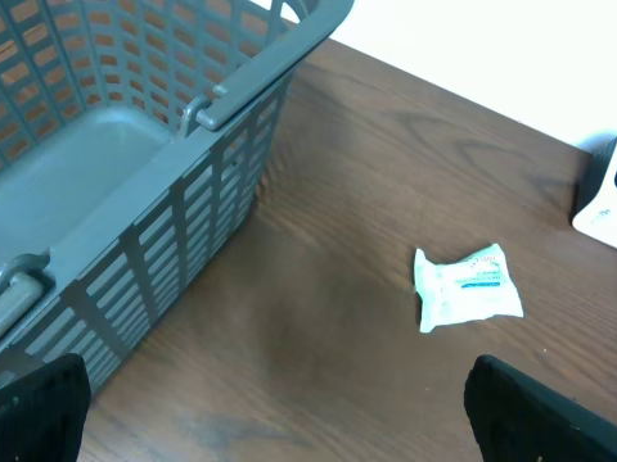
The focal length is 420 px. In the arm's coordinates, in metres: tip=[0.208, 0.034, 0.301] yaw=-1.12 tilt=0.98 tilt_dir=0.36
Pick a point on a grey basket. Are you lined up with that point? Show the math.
Grey basket: at (46, 218)
Spot straight below the gripper: (225, 445)
Offset right in the image ~ -0.198 m
Offset up in the image ~ 0.206 m
Image right, in the arm's axes = (cos(yaw), sin(yaw)) = (cos(-1.12), sin(-1.12)) = (0.436, -0.900)
Image up, in the arm's axes = (-sin(yaw), cos(yaw)) = (0.900, 0.436)
Move = offset right * image right + offset up * image up = -0.198 * (0.436, -0.900) + 0.206 * (0.900, 0.436) = (0.099, 0.268) m
New position = tip + move = (0.208, 0.034) + (0.099, 0.268) = (0.307, 0.302) m
Distance to move = sqrt(0.099**2 + 0.268**2) = 0.286 m
Lined up (within 0.02 m)? 0.286 >= 0.02, so no
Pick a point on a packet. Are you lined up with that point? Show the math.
Packet: at (467, 289)
Spot straight below the gripper: (225, 445)
Offset right in the image ~ 0.240 m
Offset up in the image ~ 0.146 m
Image right, in the arm's axes = (cos(yaw), sin(yaw)) = (cos(-1.12), sin(-1.12)) = (0.436, -0.900)
Image up, in the arm's axes = (-sin(yaw), cos(yaw)) = (0.900, 0.436)
Move = offset right * image right + offset up * image up = 0.240 * (0.436, -0.900) + 0.146 * (0.900, 0.436) = (0.236, -0.152) m
New position = tip + move = (0.208, 0.034) + (0.236, -0.152) = (0.444, -0.118) m
Distance to move = sqrt(0.236**2 + (-0.152)**2) = 0.281 m
Lined up (within 0.02 m)? 0.281 >= 0.02, so no
